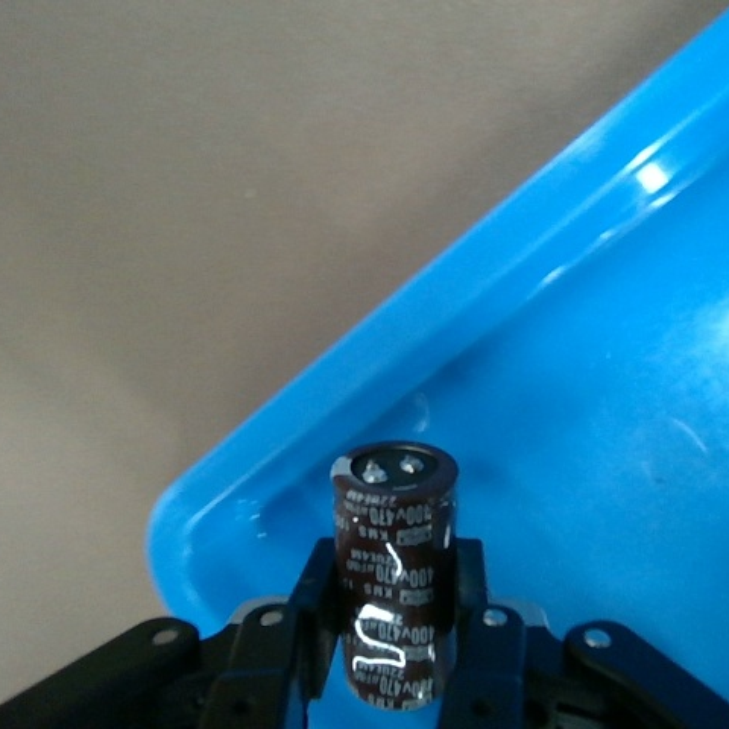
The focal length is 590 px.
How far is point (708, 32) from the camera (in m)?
0.116
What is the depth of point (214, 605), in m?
0.187
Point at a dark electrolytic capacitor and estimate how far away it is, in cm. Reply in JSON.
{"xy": [394, 486], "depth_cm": 13.3}
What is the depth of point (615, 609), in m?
0.184
